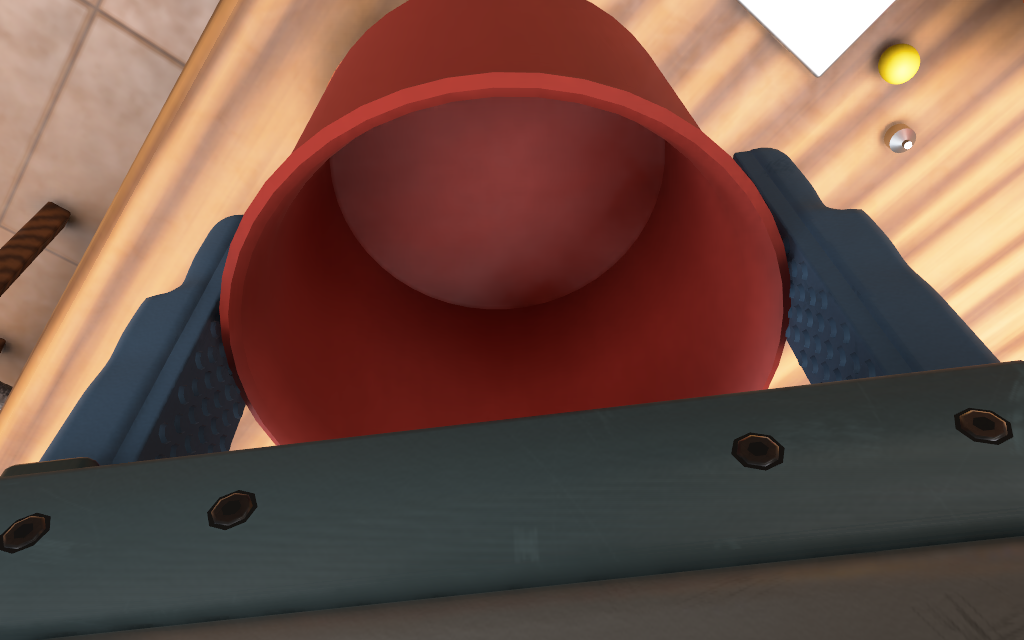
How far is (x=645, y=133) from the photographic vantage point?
0.622ft

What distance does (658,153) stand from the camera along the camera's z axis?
193mm

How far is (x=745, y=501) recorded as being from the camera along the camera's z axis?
0.218 ft

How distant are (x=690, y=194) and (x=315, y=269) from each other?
0.282ft

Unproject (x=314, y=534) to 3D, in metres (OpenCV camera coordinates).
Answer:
(-0.018, 0.020, 0.069)

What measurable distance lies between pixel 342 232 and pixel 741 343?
10.5 cm

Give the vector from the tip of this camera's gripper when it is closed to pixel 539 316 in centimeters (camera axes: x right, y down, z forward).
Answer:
(1.0, 2.0, 5.0)

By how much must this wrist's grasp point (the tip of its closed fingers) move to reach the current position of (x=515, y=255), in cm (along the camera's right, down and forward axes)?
(0.3, 0.3, 4.6)

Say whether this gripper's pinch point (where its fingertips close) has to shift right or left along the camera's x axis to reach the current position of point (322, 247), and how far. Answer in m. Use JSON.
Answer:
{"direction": "left", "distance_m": 0.042}

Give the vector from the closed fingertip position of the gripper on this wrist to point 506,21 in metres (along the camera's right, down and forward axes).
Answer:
(0.001, -0.033, -0.027)

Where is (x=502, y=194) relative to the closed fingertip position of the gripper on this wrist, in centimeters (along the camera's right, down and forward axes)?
(0.0, -1.2, 3.5)

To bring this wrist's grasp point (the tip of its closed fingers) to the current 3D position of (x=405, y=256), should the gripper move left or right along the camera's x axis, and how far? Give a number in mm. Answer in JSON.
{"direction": "left", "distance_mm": 27}

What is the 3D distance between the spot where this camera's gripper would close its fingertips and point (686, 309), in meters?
0.046

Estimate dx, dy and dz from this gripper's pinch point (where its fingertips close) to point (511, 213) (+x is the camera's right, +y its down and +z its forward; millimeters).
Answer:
(2, -8, 38)

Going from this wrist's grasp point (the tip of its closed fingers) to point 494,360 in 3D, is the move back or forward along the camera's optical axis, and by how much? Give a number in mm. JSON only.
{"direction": "forward", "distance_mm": 37}

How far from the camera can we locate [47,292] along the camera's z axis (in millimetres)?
1555

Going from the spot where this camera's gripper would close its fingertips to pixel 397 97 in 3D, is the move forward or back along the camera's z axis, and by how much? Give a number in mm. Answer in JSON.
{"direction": "back", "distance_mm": 57}

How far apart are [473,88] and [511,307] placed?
0.117m

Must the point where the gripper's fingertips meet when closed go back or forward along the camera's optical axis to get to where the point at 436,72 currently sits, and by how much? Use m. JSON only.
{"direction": "back", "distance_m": 0.048}

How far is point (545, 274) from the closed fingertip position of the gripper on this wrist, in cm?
5.2
